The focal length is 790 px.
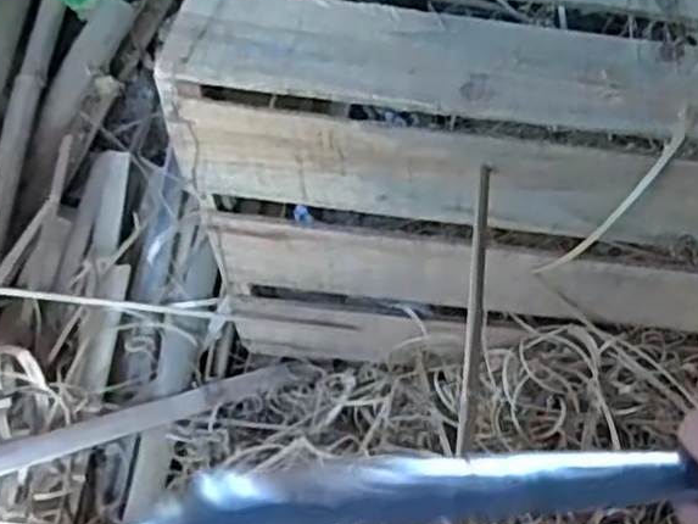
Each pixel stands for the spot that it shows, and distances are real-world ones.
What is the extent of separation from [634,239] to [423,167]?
0.169 metres

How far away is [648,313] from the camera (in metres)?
0.646

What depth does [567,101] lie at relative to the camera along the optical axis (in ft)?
1.698

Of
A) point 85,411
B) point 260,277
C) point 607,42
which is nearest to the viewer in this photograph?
point 607,42

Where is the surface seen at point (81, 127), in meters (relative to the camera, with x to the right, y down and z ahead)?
(-0.307, -0.156, 0.994)

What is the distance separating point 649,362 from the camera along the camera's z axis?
65.3 cm

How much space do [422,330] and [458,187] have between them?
20.0cm

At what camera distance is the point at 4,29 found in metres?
0.982

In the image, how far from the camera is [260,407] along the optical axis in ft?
2.543

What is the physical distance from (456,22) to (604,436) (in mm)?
356

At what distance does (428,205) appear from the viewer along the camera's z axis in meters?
0.589

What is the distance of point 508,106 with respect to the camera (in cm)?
51.9

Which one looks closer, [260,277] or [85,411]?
[260,277]

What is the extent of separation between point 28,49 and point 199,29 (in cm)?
52.6

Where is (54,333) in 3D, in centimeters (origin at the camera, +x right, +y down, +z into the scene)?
(-29.3, 7.5, 85.3)

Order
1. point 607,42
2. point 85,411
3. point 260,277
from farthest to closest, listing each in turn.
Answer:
point 85,411, point 260,277, point 607,42

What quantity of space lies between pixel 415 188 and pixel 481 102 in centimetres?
8.5

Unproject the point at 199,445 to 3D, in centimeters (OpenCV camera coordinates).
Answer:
(-13.7, 17.5, 76.7)

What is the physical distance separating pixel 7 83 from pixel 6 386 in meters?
0.371

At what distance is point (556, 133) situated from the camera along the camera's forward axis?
513 mm

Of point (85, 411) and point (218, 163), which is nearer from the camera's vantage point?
point (218, 163)

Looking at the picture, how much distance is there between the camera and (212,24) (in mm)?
564
